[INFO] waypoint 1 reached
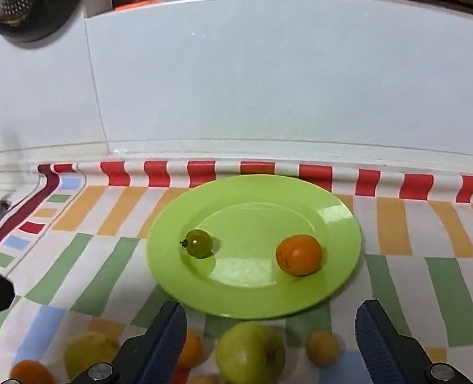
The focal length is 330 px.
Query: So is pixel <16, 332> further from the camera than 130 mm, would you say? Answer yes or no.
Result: Yes
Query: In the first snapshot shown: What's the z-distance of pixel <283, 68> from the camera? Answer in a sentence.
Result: Pixel <283, 68> is at a depth of 369 mm.
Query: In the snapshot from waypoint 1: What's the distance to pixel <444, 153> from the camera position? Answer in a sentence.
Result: Pixel <444, 153> has a depth from the camera of 378 mm.
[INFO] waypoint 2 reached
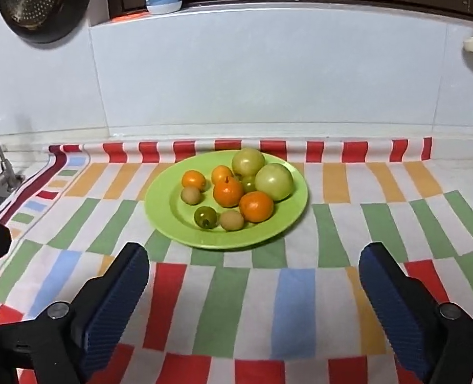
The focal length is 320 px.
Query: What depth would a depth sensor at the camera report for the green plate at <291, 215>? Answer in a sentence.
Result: The scene depth at the green plate at <291, 215> is 372 mm.
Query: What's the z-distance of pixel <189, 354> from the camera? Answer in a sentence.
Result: The distance between the camera and pixel <189, 354> comes out to 251 mm.
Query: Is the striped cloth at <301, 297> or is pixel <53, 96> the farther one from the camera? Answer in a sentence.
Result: Of the striped cloth at <301, 297> and pixel <53, 96>, the more distant from the viewpoint is pixel <53, 96>.
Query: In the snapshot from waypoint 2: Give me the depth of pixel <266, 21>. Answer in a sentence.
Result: Pixel <266, 21> appears at a camera distance of 407 mm.
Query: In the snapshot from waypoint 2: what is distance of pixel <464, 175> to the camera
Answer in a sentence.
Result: From the look of it, pixel <464, 175> is 434 mm from the camera.
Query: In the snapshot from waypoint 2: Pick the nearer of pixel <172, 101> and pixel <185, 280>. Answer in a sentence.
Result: Between pixel <172, 101> and pixel <185, 280>, the one that comes first in depth is pixel <185, 280>.
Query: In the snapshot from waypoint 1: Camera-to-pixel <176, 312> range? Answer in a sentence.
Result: The camera is separated from pixel <176, 312> by 105 mm.
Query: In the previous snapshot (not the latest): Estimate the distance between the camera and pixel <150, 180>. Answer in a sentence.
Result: Pixel <150, 180> is at a depth of 466 mm.
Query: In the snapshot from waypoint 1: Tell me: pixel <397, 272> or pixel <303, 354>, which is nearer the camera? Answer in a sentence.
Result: Between pixel <303, 354> and pixel <397, 272>, the nearer to the camera turns out to be pixel <303, 354>.
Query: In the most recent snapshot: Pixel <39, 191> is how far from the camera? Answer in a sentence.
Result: Pixel <39, 191> lies at roughly 480 mm from the camera.
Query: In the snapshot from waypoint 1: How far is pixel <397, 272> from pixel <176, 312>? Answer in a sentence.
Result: As the crow flies, pixel <397, 272> to pixel <176, 312> is 263 mm.
